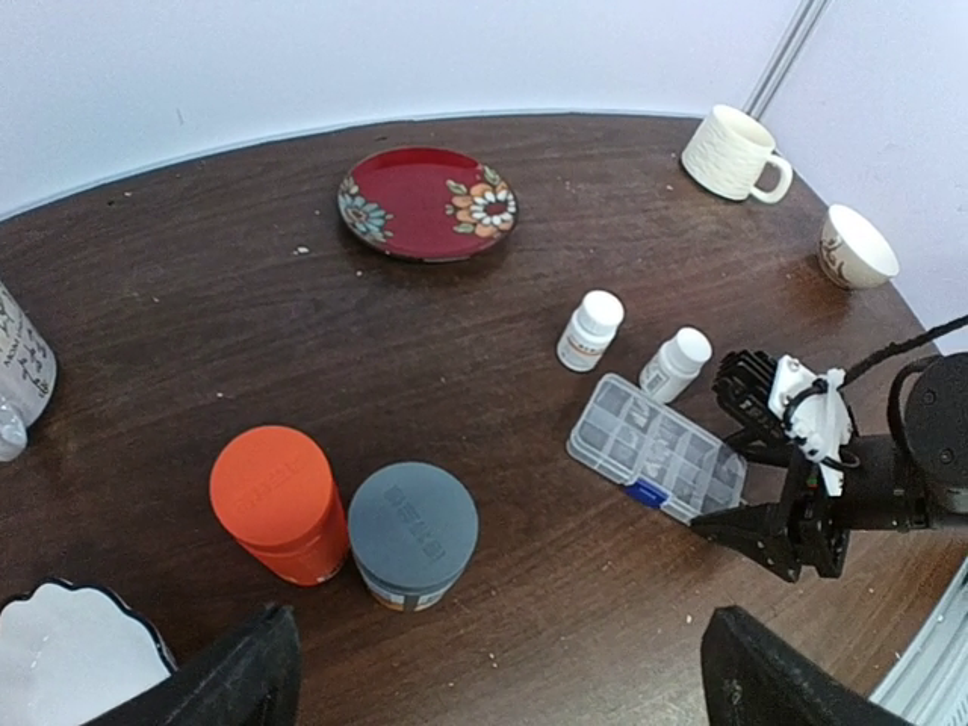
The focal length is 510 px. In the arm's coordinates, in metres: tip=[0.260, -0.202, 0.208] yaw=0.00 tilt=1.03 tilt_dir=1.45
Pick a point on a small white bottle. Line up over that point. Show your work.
Small white bottle: at (593, 325)
Spot straight below the gripper: (434, 665)
Offset right in the picture ≈ 0.090 m
Offset up in the picture ≈ 0.211 m
Picture right, in the arm's axes = (cos(yaw), sin(yaw)) = (cos(0.00), sin(0.00)) = (1.000, 0.000)
Picture up, in the arm's axes = (-sin(yaw), cos(yaw)) = (0.000, 1.000)
Move = offset right × picture right + offset up × picture up = 0.090 × (1.000, 0.000) + 0.211 × (0.000, 1.000) = (0.090, 0.211) m
New position = tip + move = (0.260, -0.202) + (0.090, 0.211) = (0.350, 0.009) m
Length of the move = √(0.090² + 0.211²) = 0.229 m
Lined up before the move (within 0.02 m)? 0.229 ≥ 0.02, so no
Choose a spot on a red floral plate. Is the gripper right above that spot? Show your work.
Red floral plate: at (431, 204)
Spot straight below the gripper: (434, 665)
Offset right in the picture ≈ -0.030 m
Offset up in the picture ≈ 0.362 m
Picture right, in the arm's axes = (cos(yaw), sin(yaw)) = (cos(0.00), sin(0.00)) = (1.000, 0.000)
Picture up, in the arm's axes = (-sin(yaw), cos(yaw)) = (0.000, 1.000)
Move = offset right × picture right + offset up × picture up = -0.030 × (1.000, 0.000) + 0.362 × (0.000, 1.000) = (-0.030, 0.362) m
New position = tip + move = (0.260, -0.202) + (-0.030, 0.362) = (0.230, 0.160) m
Length of the move = √((-0.030)² + 0.362²) = 0.363 m
Lined up (within 0.02 m)? 0.363 ≥ 0.02, so no
